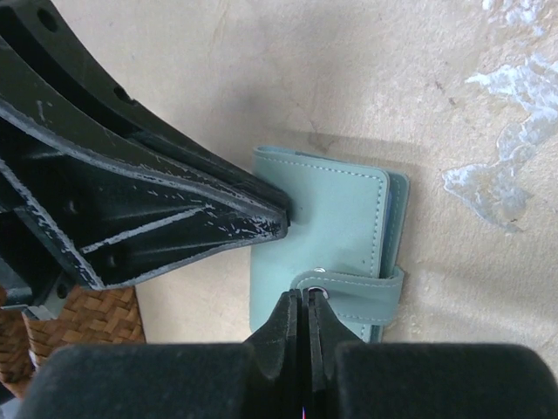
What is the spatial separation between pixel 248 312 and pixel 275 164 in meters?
0.11

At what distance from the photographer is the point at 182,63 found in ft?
0.73

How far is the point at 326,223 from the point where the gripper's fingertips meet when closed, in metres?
0.04

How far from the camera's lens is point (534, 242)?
0.13 metres

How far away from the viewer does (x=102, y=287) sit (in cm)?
15.9

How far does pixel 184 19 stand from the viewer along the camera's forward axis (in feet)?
0.70

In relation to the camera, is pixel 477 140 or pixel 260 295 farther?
pixel 260 295

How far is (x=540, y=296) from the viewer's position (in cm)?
13.3

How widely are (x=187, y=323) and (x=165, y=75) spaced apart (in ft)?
0.57

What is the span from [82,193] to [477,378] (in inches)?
5.93

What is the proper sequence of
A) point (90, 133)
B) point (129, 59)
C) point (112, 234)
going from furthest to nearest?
1. point (129, 59)
2. point (112, 234)
3. point (90, 133)

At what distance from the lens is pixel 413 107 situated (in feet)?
0.48

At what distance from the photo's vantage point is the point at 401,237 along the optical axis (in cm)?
15.9

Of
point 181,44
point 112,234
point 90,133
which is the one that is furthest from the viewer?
point 181,44

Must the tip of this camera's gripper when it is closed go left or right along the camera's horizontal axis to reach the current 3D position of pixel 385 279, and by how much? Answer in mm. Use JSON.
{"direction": "right", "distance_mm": 34}

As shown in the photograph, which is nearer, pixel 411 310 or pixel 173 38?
pixel 411 310

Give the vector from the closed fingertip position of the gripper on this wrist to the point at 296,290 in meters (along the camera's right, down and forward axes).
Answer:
(-0.003, -0.006, 0.001)

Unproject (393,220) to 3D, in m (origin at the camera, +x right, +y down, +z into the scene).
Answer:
(0.046, 0.004, 0.150)

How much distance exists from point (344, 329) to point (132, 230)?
0.09 metres

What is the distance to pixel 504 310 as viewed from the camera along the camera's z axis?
14.2 centimetres

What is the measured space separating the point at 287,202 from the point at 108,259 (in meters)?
0.08

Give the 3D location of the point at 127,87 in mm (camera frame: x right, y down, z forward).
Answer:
(-101, -82, 263)

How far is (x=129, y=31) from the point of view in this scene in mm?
247

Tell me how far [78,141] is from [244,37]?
0.341 feet

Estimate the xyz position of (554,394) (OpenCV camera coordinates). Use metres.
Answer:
(0.022, 0.015, 0.028)

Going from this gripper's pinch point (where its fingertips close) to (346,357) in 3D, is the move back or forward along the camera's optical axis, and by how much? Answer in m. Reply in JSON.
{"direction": "back", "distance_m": 0.110}
